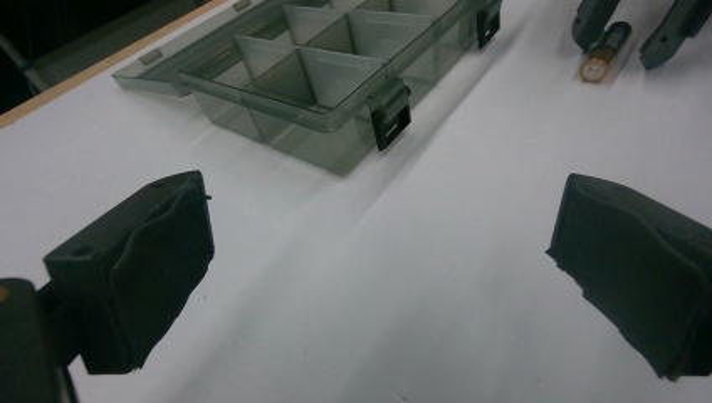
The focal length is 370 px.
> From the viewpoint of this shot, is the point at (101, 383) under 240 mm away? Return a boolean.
True
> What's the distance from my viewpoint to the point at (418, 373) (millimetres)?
124
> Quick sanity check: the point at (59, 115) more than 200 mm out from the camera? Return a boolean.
True
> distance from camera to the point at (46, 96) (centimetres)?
40.0
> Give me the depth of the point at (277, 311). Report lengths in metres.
0.150
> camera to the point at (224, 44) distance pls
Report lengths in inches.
9.6
